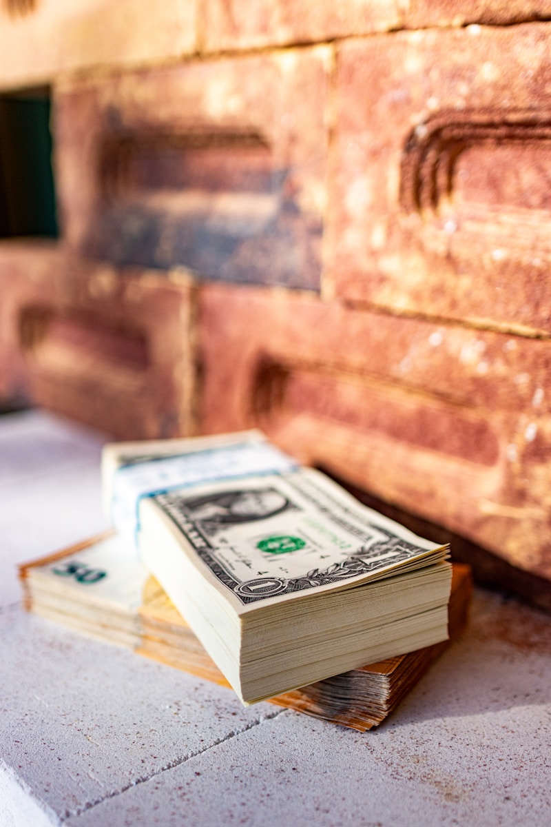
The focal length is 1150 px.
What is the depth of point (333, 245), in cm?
42.0
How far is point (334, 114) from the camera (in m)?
0.409
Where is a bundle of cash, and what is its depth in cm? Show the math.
Pixel: (165, 637)
Edges: (23, 580), (413, 683)
Span in the image = √((413 - 23)² + (683 - 580)²) = 403 px
Real span ≈ 12.5 cm
Distance = focal length × real span / span in the image = 1150 × 12.5 / 403 = 35.7 cm
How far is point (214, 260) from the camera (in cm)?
46.9
